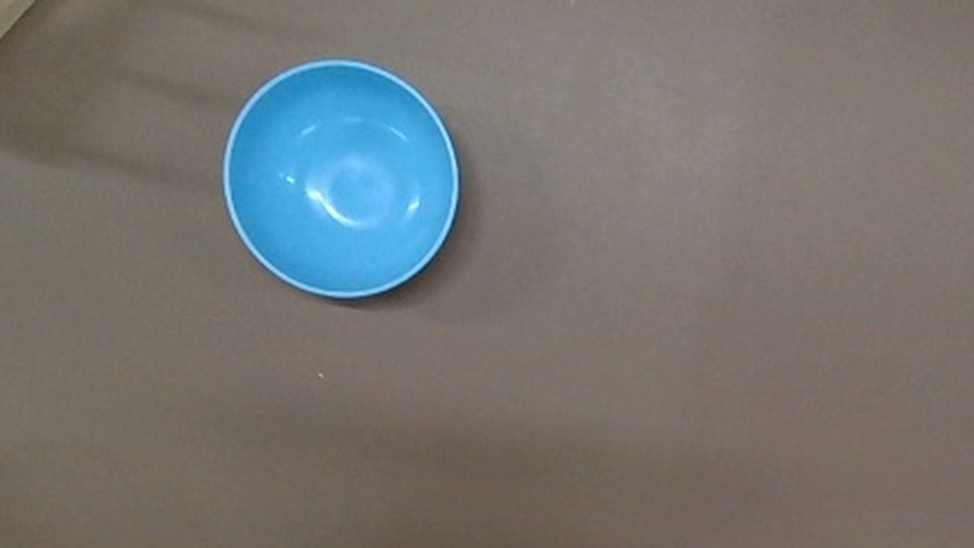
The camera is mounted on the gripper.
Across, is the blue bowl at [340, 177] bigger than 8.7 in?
No
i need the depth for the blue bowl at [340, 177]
Roughly 54.6 cm from the viewpoint.
